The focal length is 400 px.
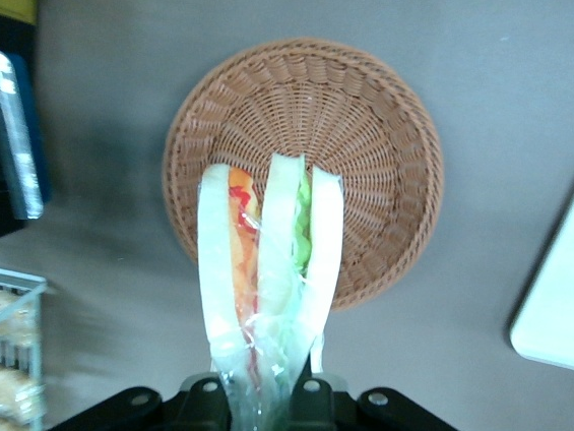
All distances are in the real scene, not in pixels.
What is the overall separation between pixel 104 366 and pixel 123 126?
348 millimetres

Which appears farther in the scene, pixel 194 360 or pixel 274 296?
pixel 194 360

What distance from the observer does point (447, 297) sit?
0.493 m

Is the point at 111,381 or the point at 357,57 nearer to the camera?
the point at 357,57

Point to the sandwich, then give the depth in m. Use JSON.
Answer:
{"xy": [269, 256], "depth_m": 0.139}

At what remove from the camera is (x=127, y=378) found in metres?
0.576

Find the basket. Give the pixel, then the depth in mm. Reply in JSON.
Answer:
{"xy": [371, 119], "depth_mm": 434}

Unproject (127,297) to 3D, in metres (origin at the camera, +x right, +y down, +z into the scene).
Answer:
(-0.215, 0.111, 0.537)

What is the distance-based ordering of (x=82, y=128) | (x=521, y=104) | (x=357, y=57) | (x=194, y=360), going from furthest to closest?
(x=194, y=360), (x=82, y=128), (x=521, y=104), (x=357, y=57)

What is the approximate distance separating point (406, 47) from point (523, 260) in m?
0.290

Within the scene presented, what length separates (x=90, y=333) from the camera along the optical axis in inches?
22.01

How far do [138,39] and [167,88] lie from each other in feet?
0.190

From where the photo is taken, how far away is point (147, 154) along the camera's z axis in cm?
47.5

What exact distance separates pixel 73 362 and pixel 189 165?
0.361 m

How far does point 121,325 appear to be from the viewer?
551 mm

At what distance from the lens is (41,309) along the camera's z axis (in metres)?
0.554

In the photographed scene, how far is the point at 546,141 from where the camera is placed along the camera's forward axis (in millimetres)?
427

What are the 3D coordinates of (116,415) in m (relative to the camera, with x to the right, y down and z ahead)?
(-0.044, 0.051, 0.101)

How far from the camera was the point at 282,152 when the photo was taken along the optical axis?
450 mm
